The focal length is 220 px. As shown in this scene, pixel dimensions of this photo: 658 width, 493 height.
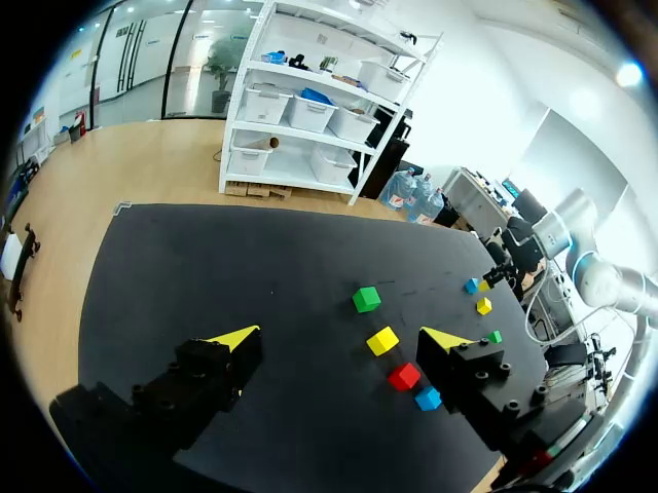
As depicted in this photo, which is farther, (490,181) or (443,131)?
(490,181)

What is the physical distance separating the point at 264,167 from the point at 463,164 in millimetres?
2463

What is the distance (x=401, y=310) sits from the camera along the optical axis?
0.374 m

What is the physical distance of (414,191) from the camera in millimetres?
2027

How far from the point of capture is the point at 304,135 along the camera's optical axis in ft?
4.060

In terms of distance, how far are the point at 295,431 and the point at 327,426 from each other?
0.133 feet

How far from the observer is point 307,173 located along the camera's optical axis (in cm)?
165.1

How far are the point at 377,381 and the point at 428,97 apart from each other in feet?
7.821

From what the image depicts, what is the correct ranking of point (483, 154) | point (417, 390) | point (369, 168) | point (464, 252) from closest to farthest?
point (417, 390)
point (464, 252)
point (369, 168)
point (483, 154)

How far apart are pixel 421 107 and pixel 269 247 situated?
2224 mm

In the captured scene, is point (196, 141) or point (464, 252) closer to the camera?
point (464, 252)

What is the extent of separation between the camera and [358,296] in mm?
335

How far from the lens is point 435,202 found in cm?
191.5

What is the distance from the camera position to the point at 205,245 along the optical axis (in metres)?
0.295

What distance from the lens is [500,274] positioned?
410mm

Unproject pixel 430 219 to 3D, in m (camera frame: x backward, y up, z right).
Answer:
(-2.027, 0.321, 0.918)

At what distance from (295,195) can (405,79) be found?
122.7 centimetres

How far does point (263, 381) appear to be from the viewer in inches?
8.37

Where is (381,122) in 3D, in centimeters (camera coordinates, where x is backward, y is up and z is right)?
(-154.8, 106.8, 35.7)

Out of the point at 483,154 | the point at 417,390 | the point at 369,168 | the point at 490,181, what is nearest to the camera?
the point at 417,390

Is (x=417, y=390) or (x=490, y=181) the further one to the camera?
(x=490, y=181)

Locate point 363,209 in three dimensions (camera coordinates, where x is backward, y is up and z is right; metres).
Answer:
(-1.947, 0.386, 0.224)

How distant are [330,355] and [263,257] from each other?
0.182 m
